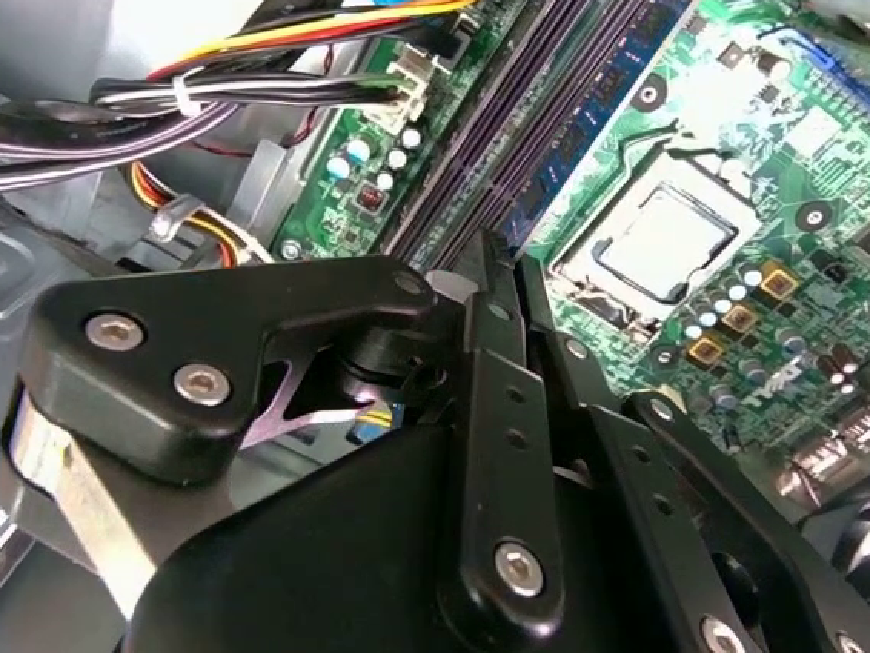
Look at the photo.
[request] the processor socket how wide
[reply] Looks like 5.6 cm.
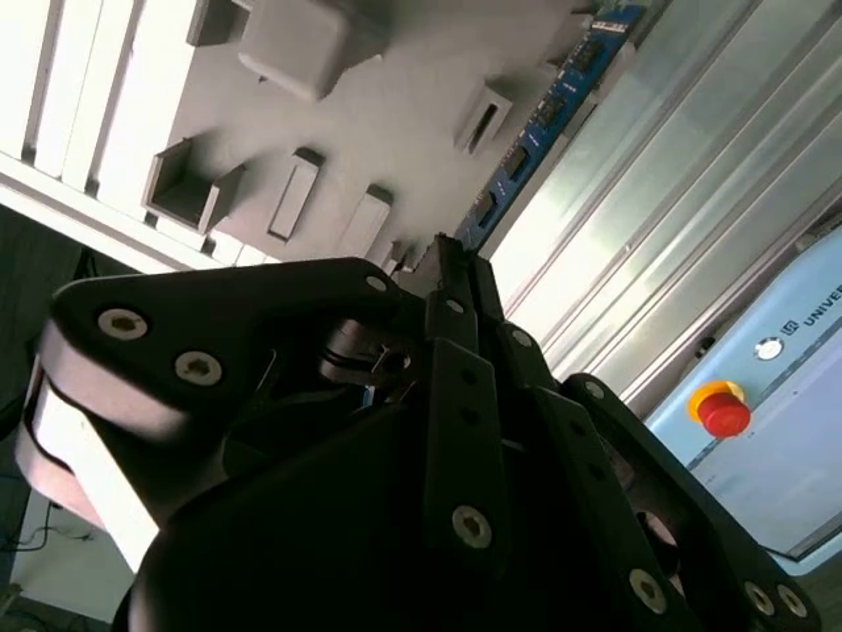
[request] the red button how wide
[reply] Looks like 3.0 cm.
